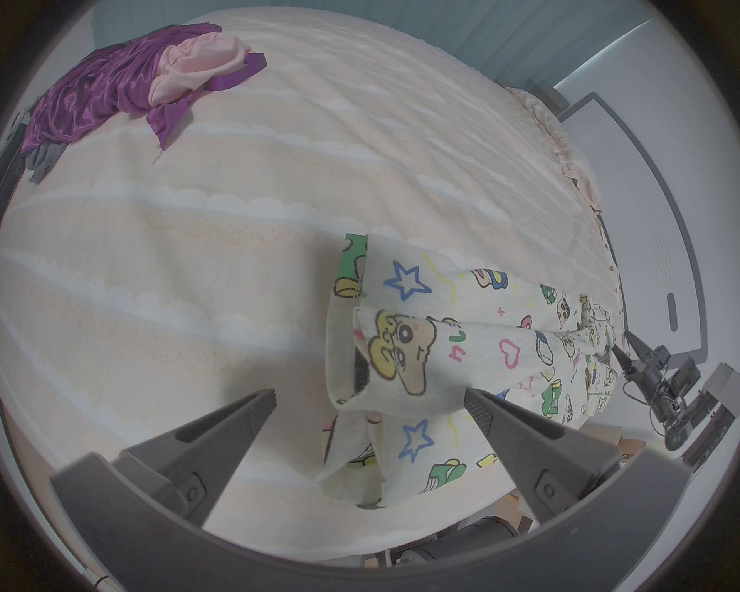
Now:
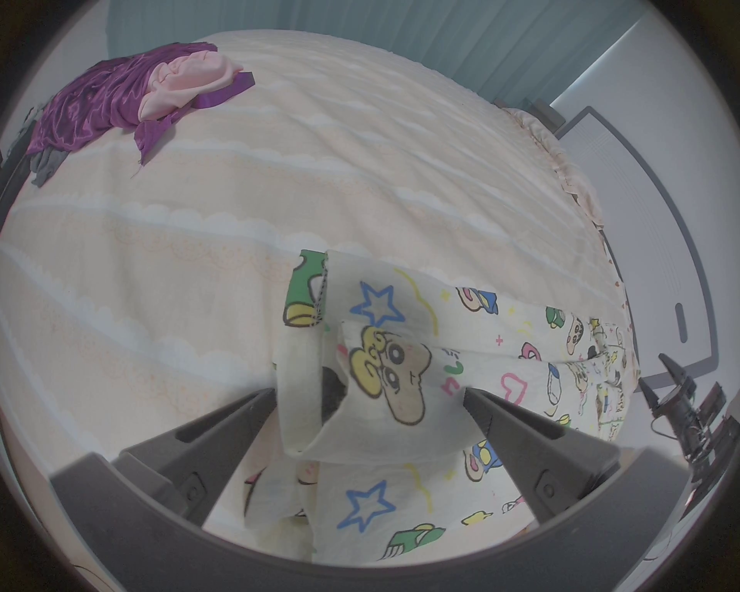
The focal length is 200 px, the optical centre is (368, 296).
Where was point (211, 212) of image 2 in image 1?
[252, 196]
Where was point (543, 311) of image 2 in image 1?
[539, 288]
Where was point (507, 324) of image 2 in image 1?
[511, 298]
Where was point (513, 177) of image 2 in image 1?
[517, 163]
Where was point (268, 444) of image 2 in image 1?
[326, 400]
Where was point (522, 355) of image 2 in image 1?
[520, 325]
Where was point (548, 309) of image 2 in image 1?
[542, 287]
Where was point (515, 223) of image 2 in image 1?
[518, 208]
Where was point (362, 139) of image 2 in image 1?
[382, 126]
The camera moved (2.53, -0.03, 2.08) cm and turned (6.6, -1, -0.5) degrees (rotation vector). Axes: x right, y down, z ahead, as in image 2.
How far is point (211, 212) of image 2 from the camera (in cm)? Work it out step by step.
Same point in image 1: (252, 196)
Lens distortion: too large to triangulate
Estimated depth ≈ 10.1 cm
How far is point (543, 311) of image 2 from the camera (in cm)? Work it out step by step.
Same point in image 1: (539, 288)
Lens distortion: too large to triangulate
Estimated depth ≈ 15.7 cm
